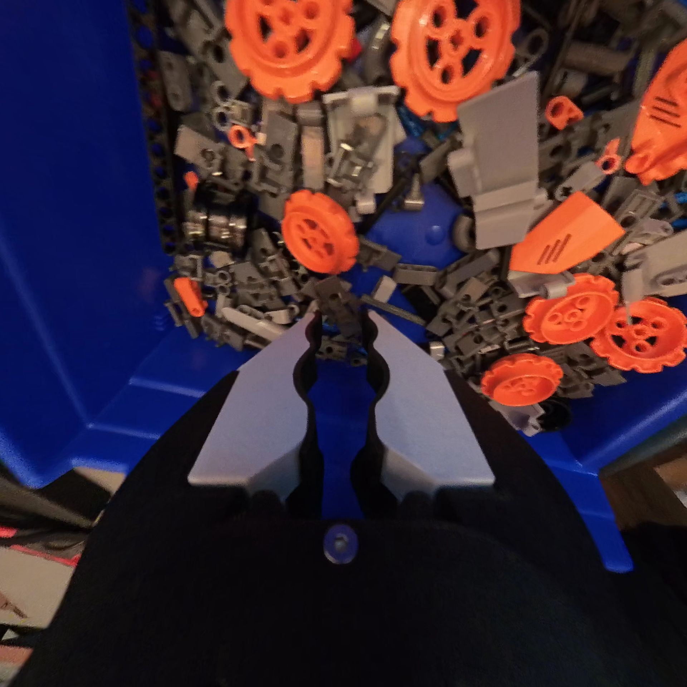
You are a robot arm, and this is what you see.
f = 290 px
**Say how far the blue bin located at x=74, y=223 is from the small orange wheel located at x=320, y=230.**
8.5 centimetres

**Range to the small orange wheel located at x=320, y=230?**
12.6 centimetres

**Tell me the distance from the viewpoint to the blue bin located at x=74, y=223.**
9.6 centimetres

**Based on this photo, what's the distance between pixel x=103, y=496 and the small dark grey holed connector located at x=334, y=297?**
28.8 centimetres

**how far between pixel x=350, y=426 and pixel x=180, y=244**
12.8 centimetres

**Let me check the distance from pixel x=667, y=156 to pixel x=530, y=377.**
10.5 centimetres

